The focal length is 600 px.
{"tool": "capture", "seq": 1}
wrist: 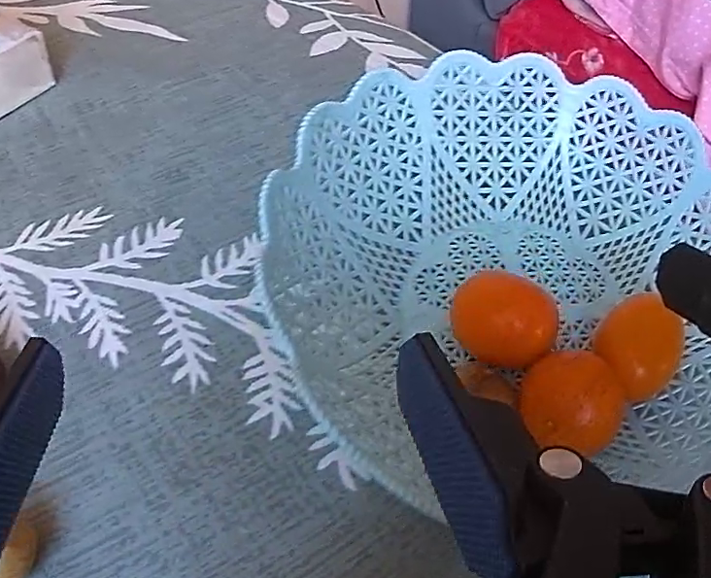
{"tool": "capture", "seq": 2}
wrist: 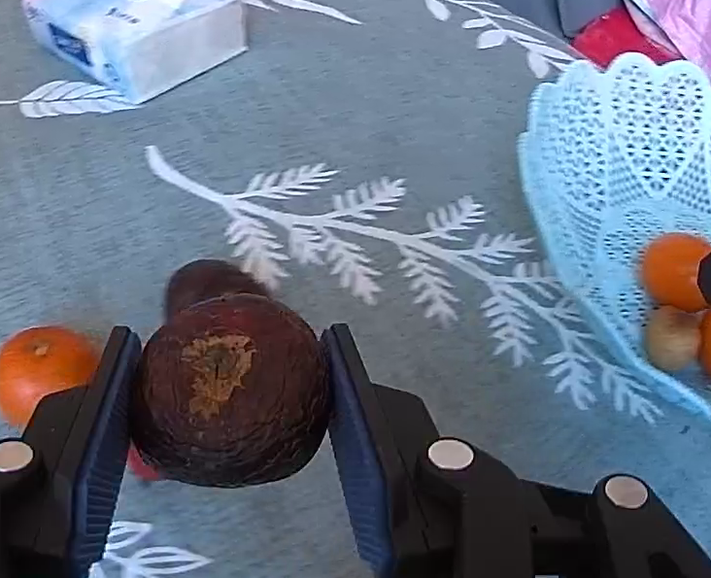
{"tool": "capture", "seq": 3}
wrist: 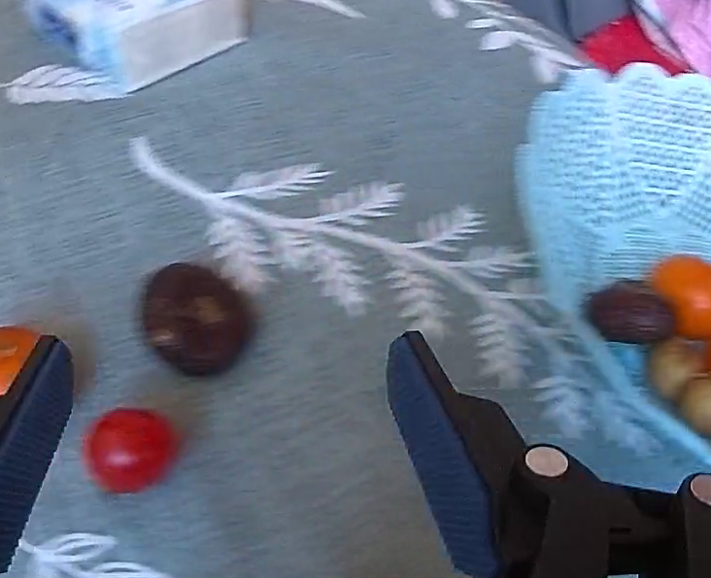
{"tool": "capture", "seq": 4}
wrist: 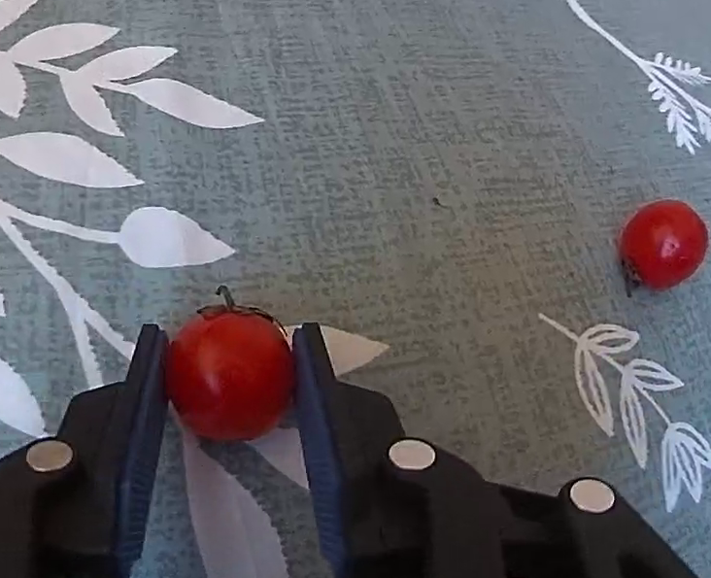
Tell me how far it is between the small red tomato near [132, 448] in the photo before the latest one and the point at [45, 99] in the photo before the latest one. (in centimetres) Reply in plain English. The straight-line distance between the small red tomato near [132, 448] in the photo before the latest one and the point at [45, 99] in the photo before the latest one is 21.9 cm.
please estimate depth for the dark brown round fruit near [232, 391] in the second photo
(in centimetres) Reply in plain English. The depth of the dark brown round fruit near [232, 391] in the second photo is 10.2 cm.
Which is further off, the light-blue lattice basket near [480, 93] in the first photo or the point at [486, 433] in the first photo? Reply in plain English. Of the light-blue lattice basket near [480, 93] in the first photo and the point at [486, 433] in the first photo, the one sitting further away is the light-blue lattice basket near [480, 93] in the first photo.
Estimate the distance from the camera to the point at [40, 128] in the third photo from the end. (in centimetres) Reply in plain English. Looking through the camera, the point at [40, 128] in the third photo from the end is about 28.6 cm away.
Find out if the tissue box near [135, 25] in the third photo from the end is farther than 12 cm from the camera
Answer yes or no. yes
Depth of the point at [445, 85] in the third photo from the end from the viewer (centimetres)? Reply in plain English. The z-distance from the camera to the point at [445, 85] in the third photo from the end is 35.5 cm.
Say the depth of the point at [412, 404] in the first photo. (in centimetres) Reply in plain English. Along the camera's viewing axis, the point at [412, 404] in the first photo is 11.6 cm out.
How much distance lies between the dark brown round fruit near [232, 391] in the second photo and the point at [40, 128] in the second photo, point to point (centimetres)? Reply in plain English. Straight-line distance, the dark brown round fruit near [232, 391] in the second photo to the point at [40, 128] in the second photo: 25.9 cm.
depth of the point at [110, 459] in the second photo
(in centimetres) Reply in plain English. The point at [110, 459] in the second photo lies at roughly 8.5 cm from the camera.
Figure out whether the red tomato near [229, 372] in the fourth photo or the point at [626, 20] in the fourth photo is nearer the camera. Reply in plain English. Between the point at [626, 20] in the fourth photo and the red tomato near [229, 372] in the fourth photo, the one that comes first in depth is the red tomato near [229, 372] in the fourth photo.
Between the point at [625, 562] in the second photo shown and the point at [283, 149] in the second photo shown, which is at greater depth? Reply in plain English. Looking at the point at [625, 562] in the second photo shown and the point at [283, 149] in the second photo shown, the one further back is the point at [283, 149] in the second photo shown.
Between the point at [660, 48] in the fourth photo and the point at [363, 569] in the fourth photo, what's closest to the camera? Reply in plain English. Checking the point at [660, 48] in the fourth photo against the point at [363, 569] in the fourth photo, the one with less depth is the point at [363, 569] in the fourth photo.
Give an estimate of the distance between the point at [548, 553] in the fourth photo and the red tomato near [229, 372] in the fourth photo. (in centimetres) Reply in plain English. Measured point to point, the point at [548, 553] in the fourth photo and the red tomato near [229, 372] in the fourth photo are 6.6 cm apart.
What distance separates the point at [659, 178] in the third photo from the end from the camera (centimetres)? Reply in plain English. Relative to the camera, the point at [659, 178] in the third photo from the end sits at a depth of 30.2 cm.
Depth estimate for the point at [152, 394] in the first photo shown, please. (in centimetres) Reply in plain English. In camera coordinates, the point at [152, 394] in the first photo shown has a depth of 20.8 cm.
